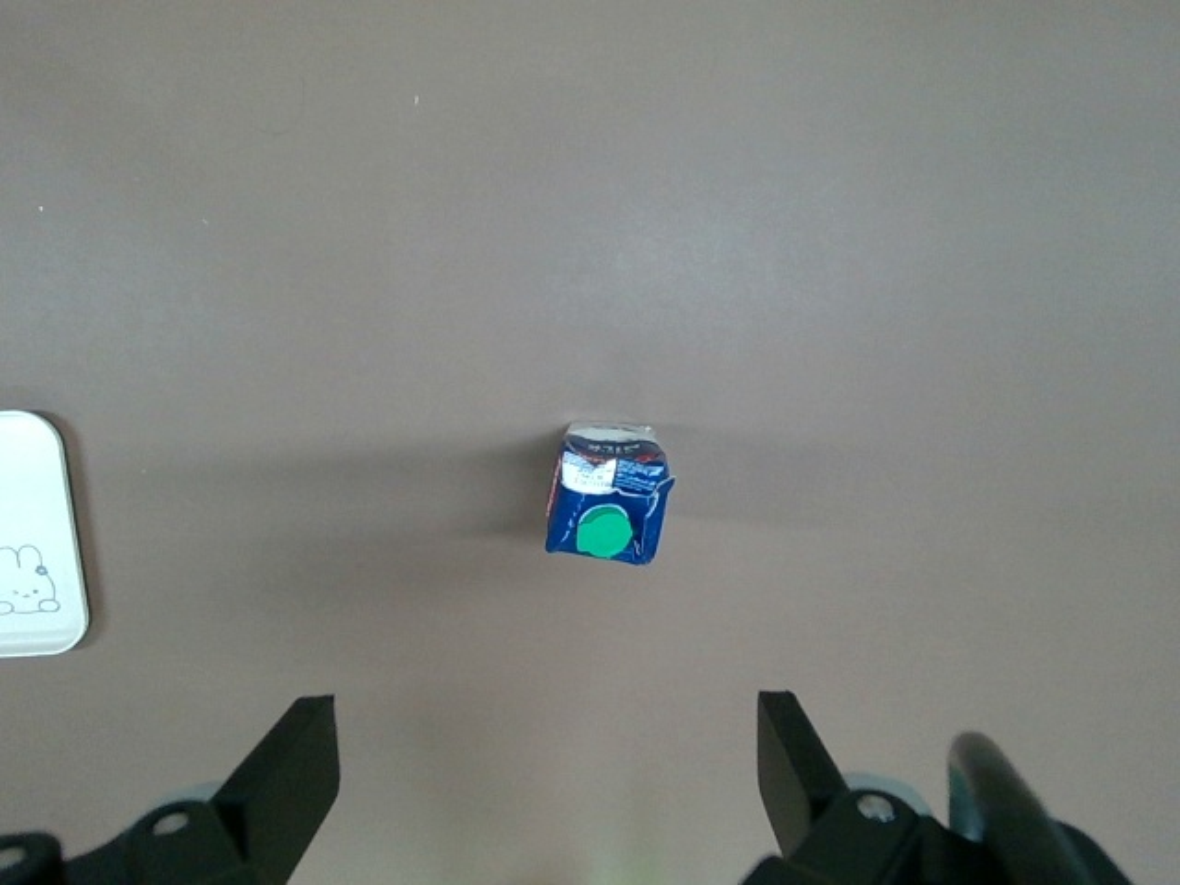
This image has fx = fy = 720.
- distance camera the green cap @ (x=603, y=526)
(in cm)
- About 43.0 centimetres.
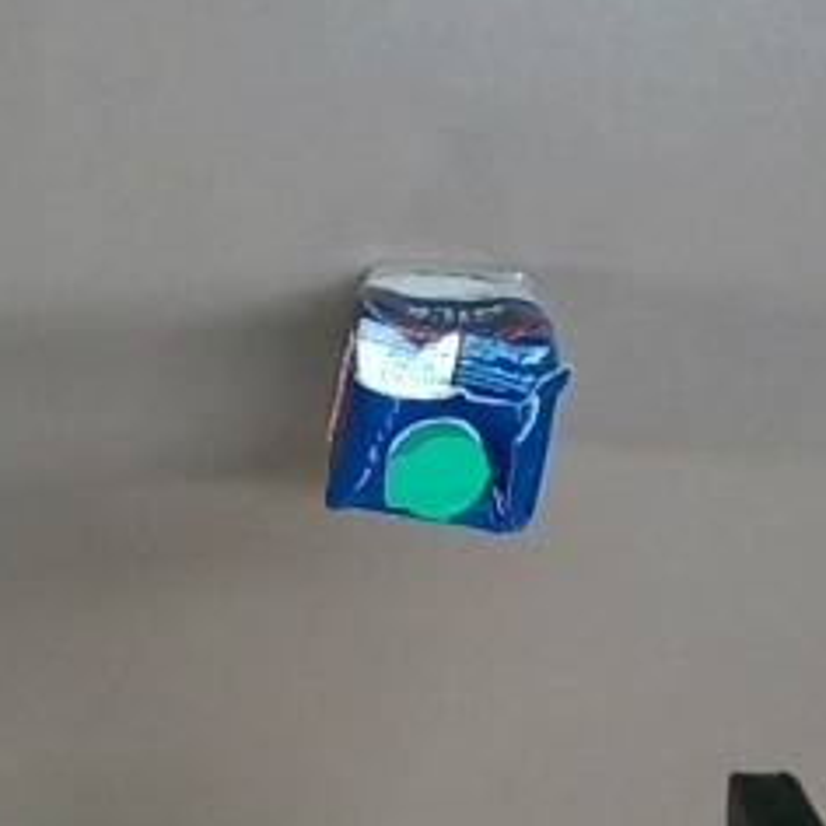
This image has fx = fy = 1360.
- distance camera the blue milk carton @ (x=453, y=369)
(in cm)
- About 43.1 centimetres.
